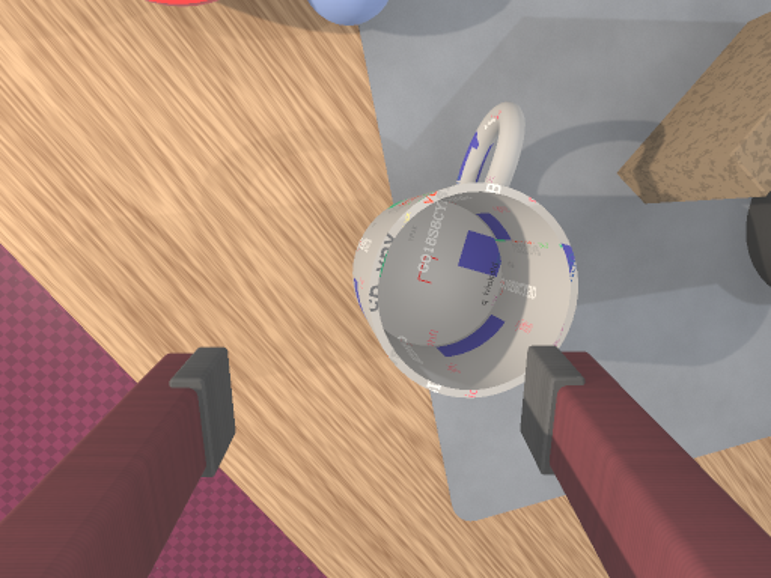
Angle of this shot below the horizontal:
79 deg
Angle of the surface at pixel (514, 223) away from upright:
0 deg
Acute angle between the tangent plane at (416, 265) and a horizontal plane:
0 deg
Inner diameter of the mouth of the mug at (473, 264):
8cm
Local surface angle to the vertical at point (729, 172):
0 deg
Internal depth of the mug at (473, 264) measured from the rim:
7cm
